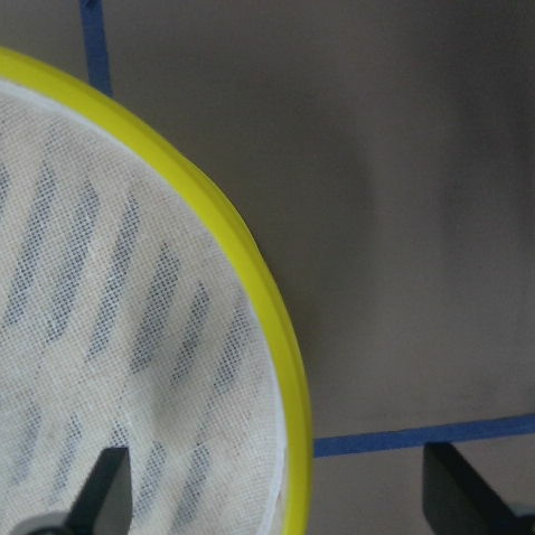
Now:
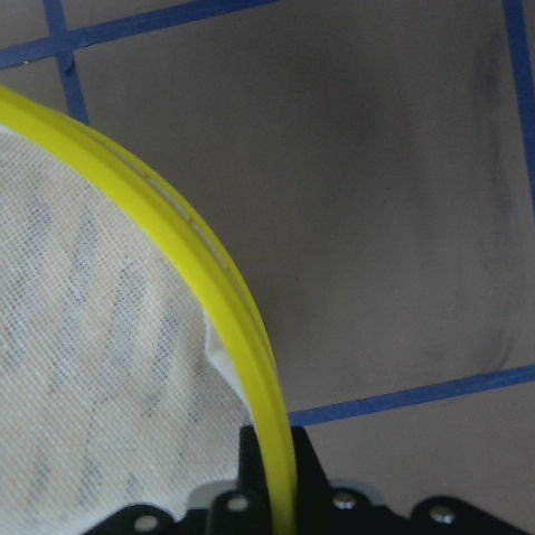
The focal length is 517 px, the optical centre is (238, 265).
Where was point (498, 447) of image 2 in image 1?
out of view
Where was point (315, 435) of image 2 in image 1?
[335, 468]
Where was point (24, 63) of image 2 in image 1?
out of view
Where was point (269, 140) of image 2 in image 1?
[323, 114]
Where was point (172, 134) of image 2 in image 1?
[209, 95]
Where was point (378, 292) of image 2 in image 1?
[430, 308]
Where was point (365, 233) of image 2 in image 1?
[423, 237]
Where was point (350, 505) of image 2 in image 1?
on the gripper
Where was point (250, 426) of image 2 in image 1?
moved
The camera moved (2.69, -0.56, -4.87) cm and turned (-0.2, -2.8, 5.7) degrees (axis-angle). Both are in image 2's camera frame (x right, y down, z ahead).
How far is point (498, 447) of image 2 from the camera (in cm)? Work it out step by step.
Match in image 1: out of view, so can't triangulate
Estimated depth ≈ 30.6 cm
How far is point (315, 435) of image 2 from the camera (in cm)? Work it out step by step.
Match in image 1: (335, 468)
Lens distortion: small
Corrected for the turn = (335, 468) rotated by (0.2, 2.8, -5.7) degrees = (381, 456)
Parallax in x = 381 − 315 = 66 px
Pixels from centre = 381 − 238 = 143 px
Depth = (focal length × move right − pixels from centre × move ahead) ÷ parallax = (517 × 2.69 − 143 × (-4.87)) ÷ 66 = (1390.73 − (-696.41)) ÷ 66 = 2087.14 ÷ 66 = 31.6 cm
